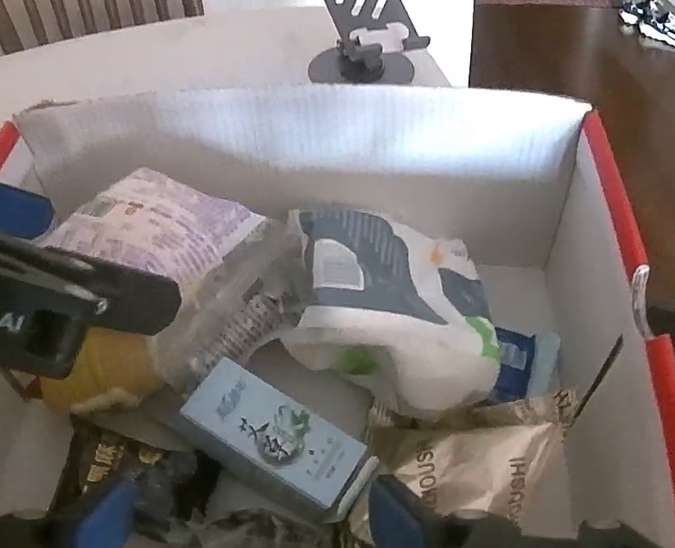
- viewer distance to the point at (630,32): 2077 mm
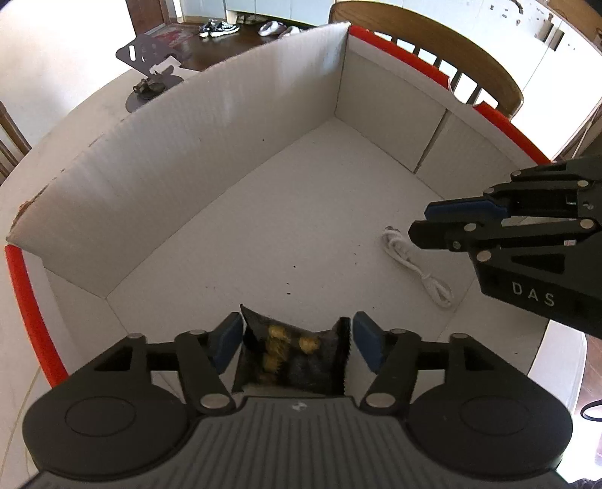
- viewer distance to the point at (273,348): 146 mm
